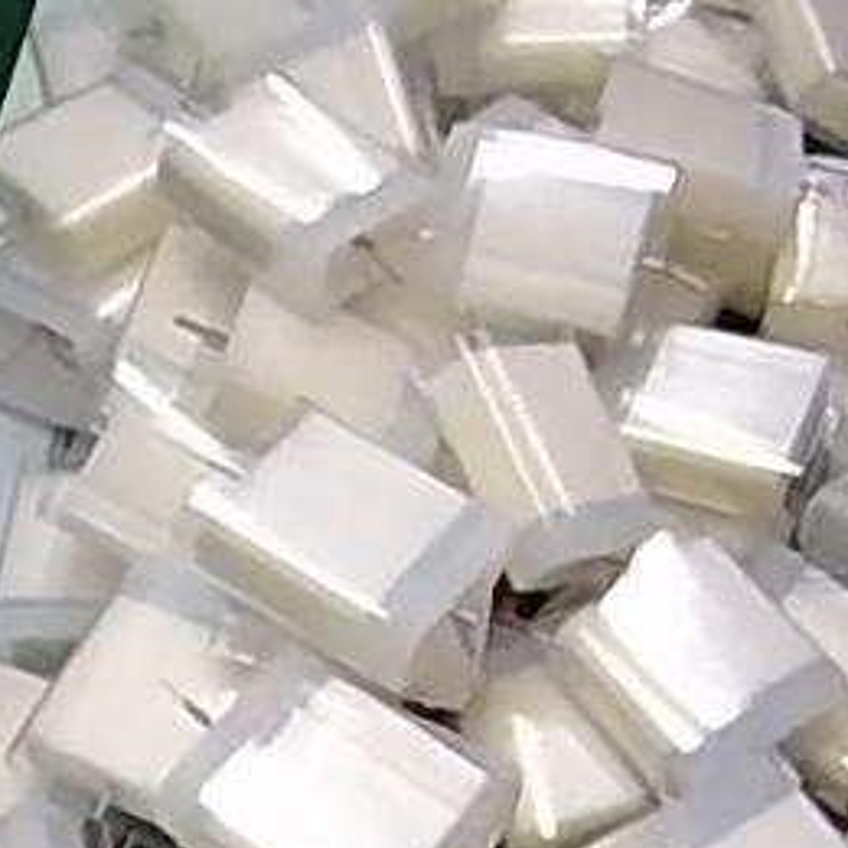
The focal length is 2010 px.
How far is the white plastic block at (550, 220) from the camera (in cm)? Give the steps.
Edge pixels: (454, 206), (652, 242)
Actual size ≈ 4.4 cm
Size in pixels = √((652 − 454)² + (242 − 206)²) = 201 px
Distance from the camera = focal length × actual size / size in pixels = 2010 × 4.4 / 201 = 44.0 cm
